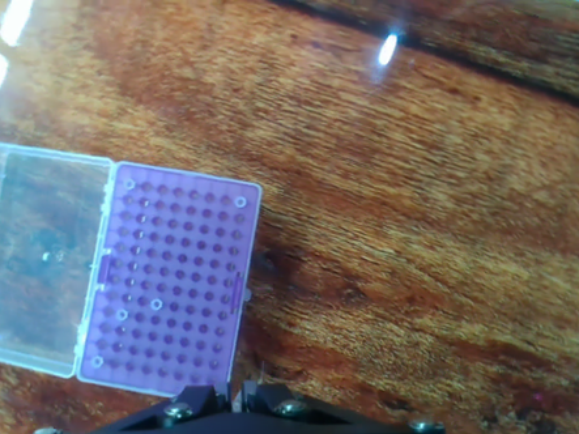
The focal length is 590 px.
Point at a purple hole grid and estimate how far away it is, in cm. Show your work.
Location: (179, 230)
Endpoints: (151, 392), (189, 173)
Apparent size = √((189 − 151)² + (392 − 173)²) = 222 px
Physical size ≈ 12.1 cm
Depth = focal length × physical size ÷ apparent size = 590 × 12.1 ÷ 222 = 32.2 cm
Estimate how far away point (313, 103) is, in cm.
37.1
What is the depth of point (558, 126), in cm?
36.4
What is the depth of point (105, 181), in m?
0.370
